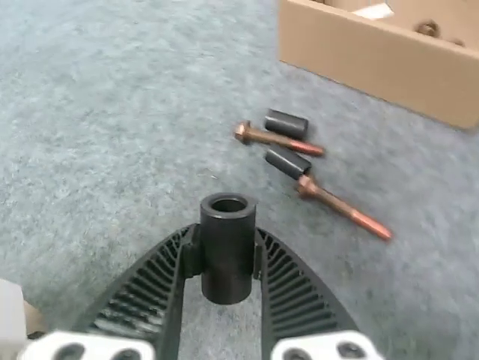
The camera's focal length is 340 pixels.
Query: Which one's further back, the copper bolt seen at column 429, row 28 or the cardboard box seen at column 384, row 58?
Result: The copper bolt
